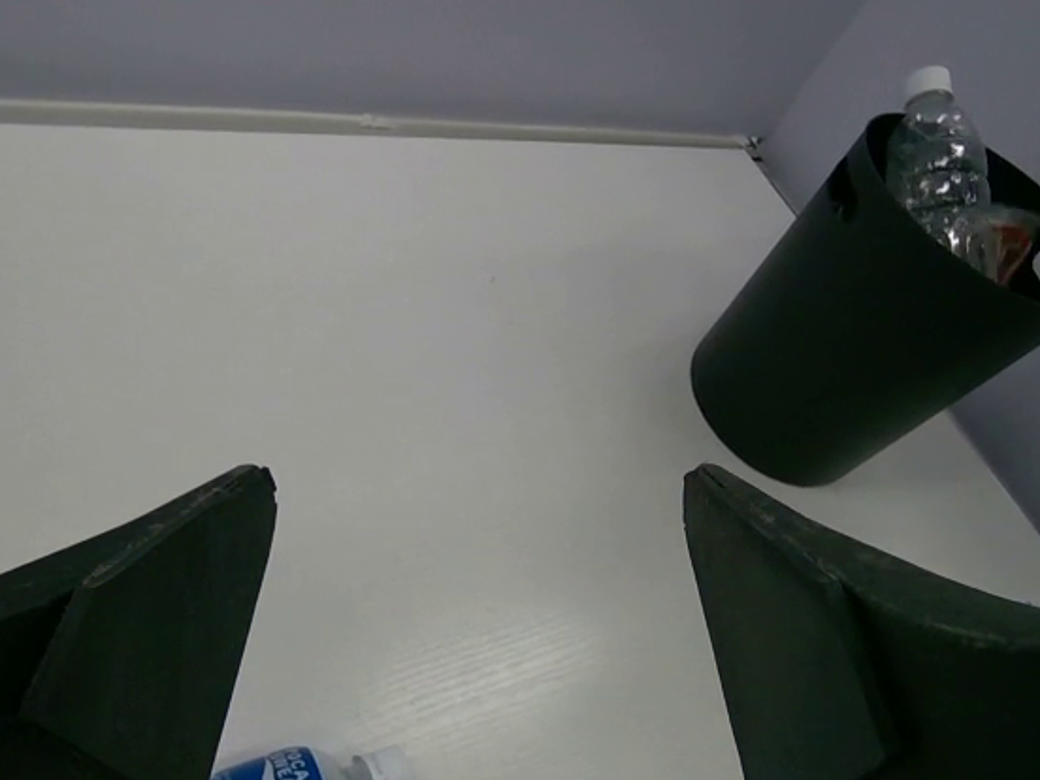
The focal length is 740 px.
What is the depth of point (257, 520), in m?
0.141
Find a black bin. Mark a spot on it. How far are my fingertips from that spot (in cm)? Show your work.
Where the fingertips would meet: at (479, 473), depth ≈ 14.9 cm
Black bin: at (861, 326), depth ≈ 50.4 cm
Forward = object depth − fingertip depth = 50.4 − 14.9 = 35.5 cm
Right of the fingertips ≈ 24.9 cm
Down from the fingertips ≈ -6.2 cm
Total distance = √(forward² + right² + down²) = √(35.5² + 24.9² + (-6.2)²) = 43.8 cm
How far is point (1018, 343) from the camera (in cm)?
47.4
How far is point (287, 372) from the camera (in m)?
0.528
